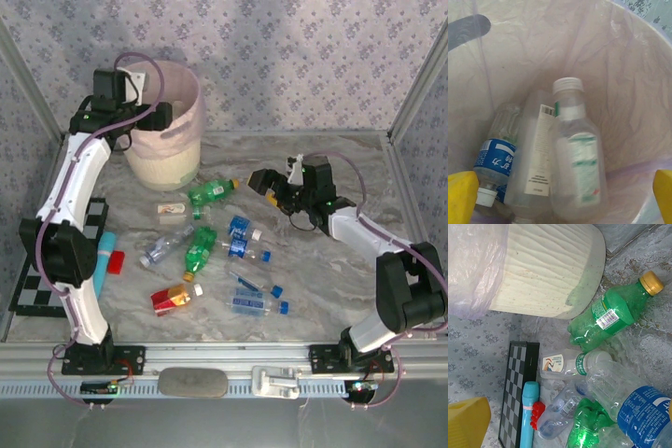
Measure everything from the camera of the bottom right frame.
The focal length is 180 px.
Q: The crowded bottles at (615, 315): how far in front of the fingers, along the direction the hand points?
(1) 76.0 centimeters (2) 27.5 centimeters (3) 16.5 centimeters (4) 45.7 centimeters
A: 3
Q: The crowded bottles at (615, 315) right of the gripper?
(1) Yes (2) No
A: 1
